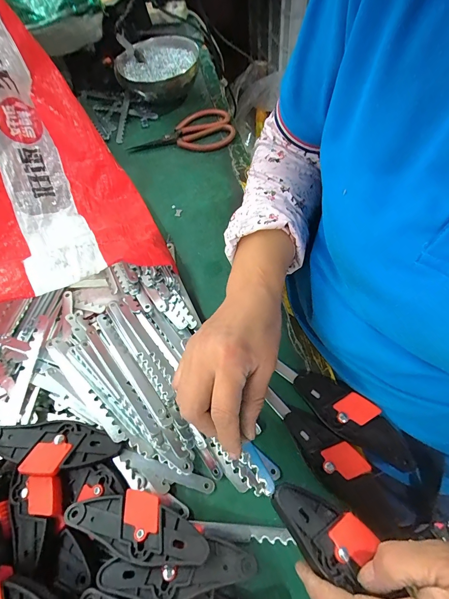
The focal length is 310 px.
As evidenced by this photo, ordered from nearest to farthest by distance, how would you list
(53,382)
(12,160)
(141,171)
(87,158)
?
(53,382) → (12,160) → (87,158) → (141,171)

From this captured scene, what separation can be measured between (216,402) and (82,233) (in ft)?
0.917

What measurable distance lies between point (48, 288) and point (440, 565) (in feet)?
1.272

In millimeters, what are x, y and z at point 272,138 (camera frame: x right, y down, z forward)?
(53, -178, 343)

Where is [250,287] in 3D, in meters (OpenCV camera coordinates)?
(0.023, -0.011, 0.278)

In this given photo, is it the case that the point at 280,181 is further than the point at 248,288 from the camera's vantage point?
Yes

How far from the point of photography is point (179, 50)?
53.0 cm

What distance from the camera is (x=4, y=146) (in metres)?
0.375

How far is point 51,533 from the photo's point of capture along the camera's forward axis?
27.2 cm

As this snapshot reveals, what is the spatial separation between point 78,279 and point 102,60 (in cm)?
46.1

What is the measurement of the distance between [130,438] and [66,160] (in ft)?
1.208

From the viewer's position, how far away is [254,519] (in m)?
0.285

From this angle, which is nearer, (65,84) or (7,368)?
(7,368)

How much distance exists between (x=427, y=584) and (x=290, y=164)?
0.353 m

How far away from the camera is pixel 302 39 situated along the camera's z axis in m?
0.264

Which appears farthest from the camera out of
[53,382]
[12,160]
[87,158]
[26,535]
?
[87,158]

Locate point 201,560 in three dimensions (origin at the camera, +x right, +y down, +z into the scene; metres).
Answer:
(-0.018, 0.206, 0.244)

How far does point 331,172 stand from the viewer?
0.833 ft

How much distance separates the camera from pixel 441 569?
18.4 cm

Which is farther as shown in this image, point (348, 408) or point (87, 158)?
point (87, 158)

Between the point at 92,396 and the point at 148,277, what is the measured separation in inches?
6.10

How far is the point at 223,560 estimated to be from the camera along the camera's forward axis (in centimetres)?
25.6

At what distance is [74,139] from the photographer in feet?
1.346
